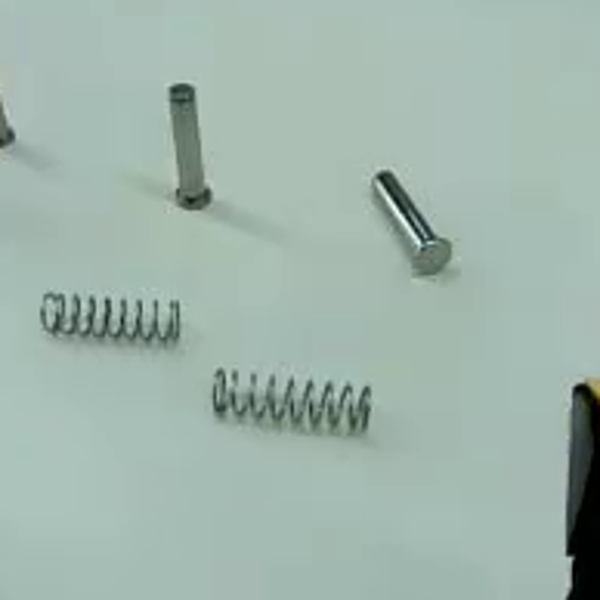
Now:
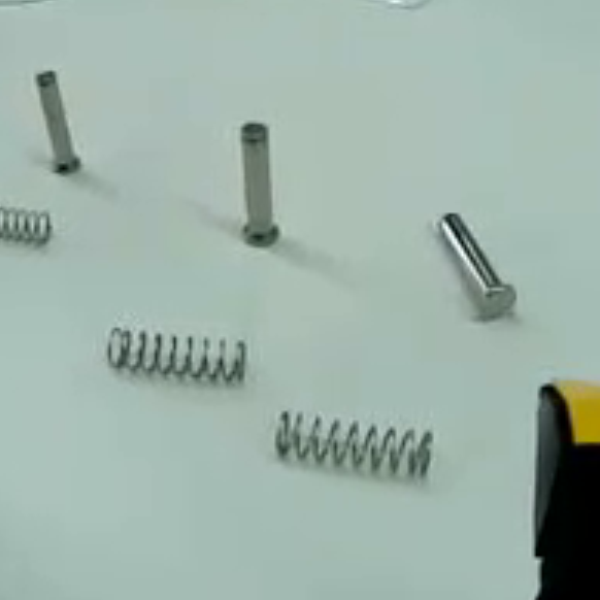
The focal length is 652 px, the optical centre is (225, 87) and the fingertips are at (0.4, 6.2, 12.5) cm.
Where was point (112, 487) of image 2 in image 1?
[51, 452]
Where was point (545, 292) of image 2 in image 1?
[482, 246]
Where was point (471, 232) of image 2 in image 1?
[405, 189]
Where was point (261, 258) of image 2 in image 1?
[194, 221]
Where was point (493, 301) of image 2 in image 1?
[428, 255]
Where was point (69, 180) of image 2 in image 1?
[4, 153]
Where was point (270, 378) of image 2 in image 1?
[205, 338]
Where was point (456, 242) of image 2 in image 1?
[389, 200]
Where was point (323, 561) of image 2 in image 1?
[265, 518]
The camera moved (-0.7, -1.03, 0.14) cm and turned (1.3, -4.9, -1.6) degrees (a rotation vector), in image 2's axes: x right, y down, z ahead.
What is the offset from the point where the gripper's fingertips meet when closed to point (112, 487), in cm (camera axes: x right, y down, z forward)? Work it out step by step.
In image 1: (51, 452)
Lens distortion: too large to triangulate
Depth by eye ≈ 18.3 cm
Right of the camera ≈ -3.7 cm
Down from the camera ≈ 13.1 cm
From the fingertips = (right, down, depth) − fingertips = (-3.7, 13.1, 18.3) − (0.4, 6.2, 12.5) = (-4.1, 6.9, 5.8) cm
If I closed now, would that point be between the fingertips? no
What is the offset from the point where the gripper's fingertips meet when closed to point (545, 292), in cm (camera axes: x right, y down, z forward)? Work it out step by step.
In image 1: (482, 246)
Lens distortion: too large to triangulate
Depth by eye ≈ 24.4 cm
Right of the camera ≈ 13.6 cm
Down from the camera ≈ 8.7 cm
From the fingertips = (right, down, depth) − fingertips = (13.6, 8.7, 24.4) − (0.4, 6.2, 12.5) = (13.2, 2.5, 11.9) cm
If I closed now, would that point be between the fingertips? no
